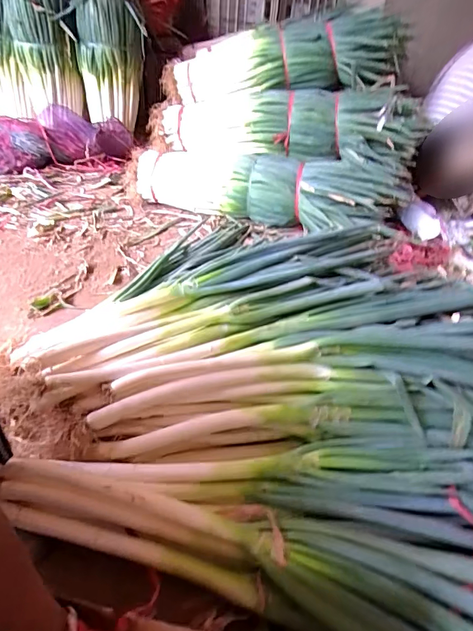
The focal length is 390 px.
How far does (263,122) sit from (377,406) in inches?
40.90

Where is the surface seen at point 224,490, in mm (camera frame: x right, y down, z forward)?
(-16, 230, 515)

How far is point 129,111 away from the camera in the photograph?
2184 mm

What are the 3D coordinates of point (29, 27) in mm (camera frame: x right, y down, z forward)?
(-1052, -1464, 1990)

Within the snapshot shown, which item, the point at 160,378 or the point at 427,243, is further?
the point at 427,243

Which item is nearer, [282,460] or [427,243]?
[282,460]

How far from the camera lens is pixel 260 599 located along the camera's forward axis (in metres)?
0.437

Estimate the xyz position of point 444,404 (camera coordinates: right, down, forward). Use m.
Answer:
(0.315, 0.134, 0.593)

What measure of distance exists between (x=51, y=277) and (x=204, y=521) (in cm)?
78.7

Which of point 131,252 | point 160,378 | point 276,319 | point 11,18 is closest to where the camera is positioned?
point 160,378

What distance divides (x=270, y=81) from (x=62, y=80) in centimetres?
137.7

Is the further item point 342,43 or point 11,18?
point 11,18

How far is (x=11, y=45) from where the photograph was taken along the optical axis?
2045 millimetres

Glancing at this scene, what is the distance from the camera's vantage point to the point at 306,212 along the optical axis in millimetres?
1269

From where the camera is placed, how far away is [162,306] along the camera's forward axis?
2.331ft

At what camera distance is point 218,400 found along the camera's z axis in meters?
0.600

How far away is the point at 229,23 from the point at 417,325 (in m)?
2.297

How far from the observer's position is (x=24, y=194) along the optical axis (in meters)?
1.444

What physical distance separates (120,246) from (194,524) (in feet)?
2.941

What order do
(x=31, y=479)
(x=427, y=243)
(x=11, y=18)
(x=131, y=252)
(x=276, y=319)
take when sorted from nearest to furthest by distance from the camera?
1. (x=31, y=479)
2. (x=276, y=319)
3. (x=131, y=252)
4. (x=427, y=243)
5. (x=11, y=18)

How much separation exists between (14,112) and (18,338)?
7.276ft

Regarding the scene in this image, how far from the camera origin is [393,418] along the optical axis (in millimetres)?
584

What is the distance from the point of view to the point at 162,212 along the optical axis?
1.406m
